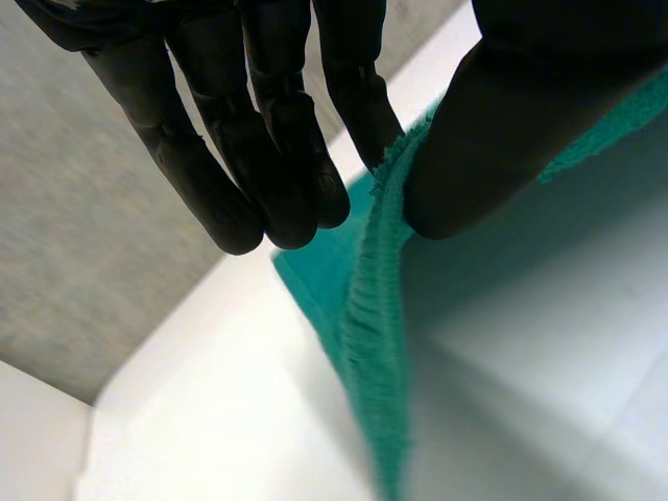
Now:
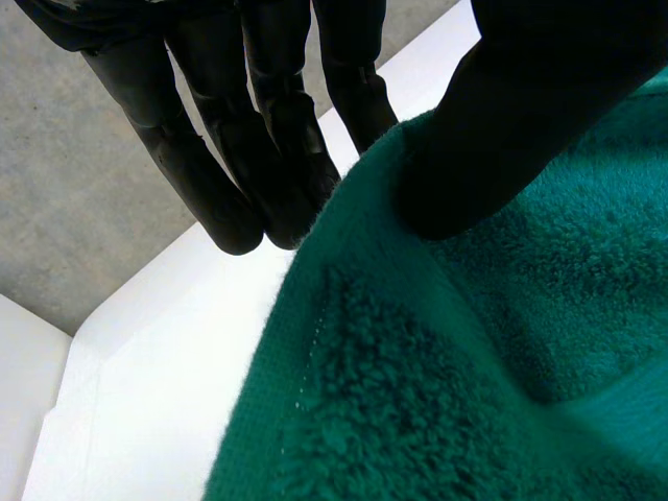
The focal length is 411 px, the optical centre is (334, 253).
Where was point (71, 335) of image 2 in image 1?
[91, 405]
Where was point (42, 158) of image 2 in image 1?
[57, 241]
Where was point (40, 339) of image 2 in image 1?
[63, 412]
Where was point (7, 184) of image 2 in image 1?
[27, 268]
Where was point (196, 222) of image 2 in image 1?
[201, 282]
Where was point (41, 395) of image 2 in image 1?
[70, 464]
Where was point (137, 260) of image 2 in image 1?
[148, 325]
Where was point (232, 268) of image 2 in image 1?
[240, 318]
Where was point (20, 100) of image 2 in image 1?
[37, 193]
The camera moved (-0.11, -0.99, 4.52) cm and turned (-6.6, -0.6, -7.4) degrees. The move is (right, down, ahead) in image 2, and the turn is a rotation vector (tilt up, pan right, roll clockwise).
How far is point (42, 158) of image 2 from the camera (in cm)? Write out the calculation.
Match in image 1: (57, 241)
Lens distortion: small
Without the rotation = (57, 241) rotated by (6.6, 0.6, 7.4) degrees = (66, 158)
Disparity in x = 66 - 42 = 24 px
Pixels from centre = 66 - 334 = -268 px
Depth = (focal length * move right - pixels from centre * move ahead) / disparity = (411 * (-0.11) - (-268) * 4.52) / 24 = (-45.21 - (-1211.36)) / 24 = 1166.15 / 24 = 48.6 cm
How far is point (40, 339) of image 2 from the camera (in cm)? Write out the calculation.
Match in image 1: (63, 412)
Lens distortion: small
Without the rotation = (63, 412) rotated by (6.6, 0.6, 7.4) degrees = (63, 325)
Disparity in x = 63 - 40 = 23 px
Pixels from centre = 63 - 334 = -271 px
Depth = (focal length * move right - pixels from centre * move ahead) / disparity = (411 * (-0.11) - (-271) * 4.52) / 23 = (-45.21 - (-1224.92)) / 23 = 1179.71 / 23 = 51.3 cm
